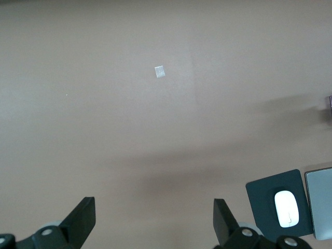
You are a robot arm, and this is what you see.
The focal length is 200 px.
Prompt: Please check if the mouse seen at x=286, y=208's width goes beyond 100 mm. Write 1 for yes and 0 for no.
Response: 0

Prompt: What would the mouse seen at x=286, y=208 measure tip to tip? Reply in plain English.
Response: Best guess, 110 mm.

Prompt: What distance is the mouse seen at x=286, y=208 from the camera at? Reply in plain English.
Response: Close to 572 mm.

